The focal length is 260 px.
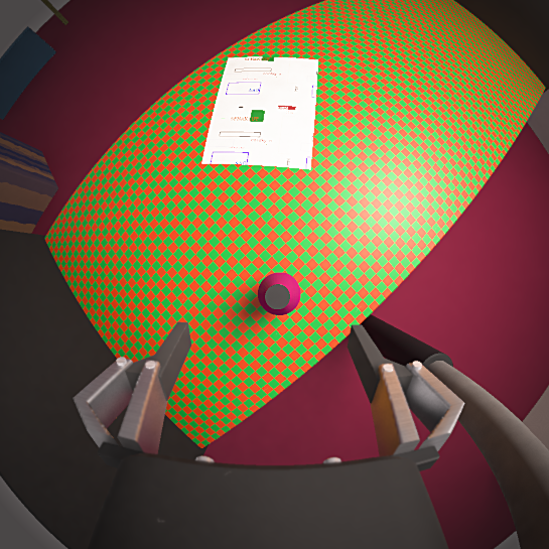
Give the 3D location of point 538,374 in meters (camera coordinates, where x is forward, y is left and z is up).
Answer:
(1.005, -1.770, -0.664)

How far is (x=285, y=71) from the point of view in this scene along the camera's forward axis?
17.81 inches

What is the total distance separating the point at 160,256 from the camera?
0.471 metres

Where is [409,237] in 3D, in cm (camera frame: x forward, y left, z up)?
(44.1, -25.3, 7.0)

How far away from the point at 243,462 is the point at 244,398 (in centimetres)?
101.7

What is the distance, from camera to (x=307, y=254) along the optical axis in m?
0.453

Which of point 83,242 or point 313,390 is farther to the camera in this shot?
point 313,390

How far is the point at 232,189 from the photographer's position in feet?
1.513

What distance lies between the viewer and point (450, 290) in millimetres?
1058

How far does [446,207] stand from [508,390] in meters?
1.499

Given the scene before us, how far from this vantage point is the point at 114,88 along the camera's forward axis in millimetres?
1168

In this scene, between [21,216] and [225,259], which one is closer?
[225,259]

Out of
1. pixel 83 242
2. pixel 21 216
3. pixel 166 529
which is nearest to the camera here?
pixel 166 529

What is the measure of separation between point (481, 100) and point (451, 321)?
0.996 metres

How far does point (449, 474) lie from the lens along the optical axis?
104.9 centimetres

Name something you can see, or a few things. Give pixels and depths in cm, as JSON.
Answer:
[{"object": "bottle", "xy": [279, 293], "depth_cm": 31.1}]

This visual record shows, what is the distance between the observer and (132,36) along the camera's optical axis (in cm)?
116.5

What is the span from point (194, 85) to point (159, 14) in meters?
1.872
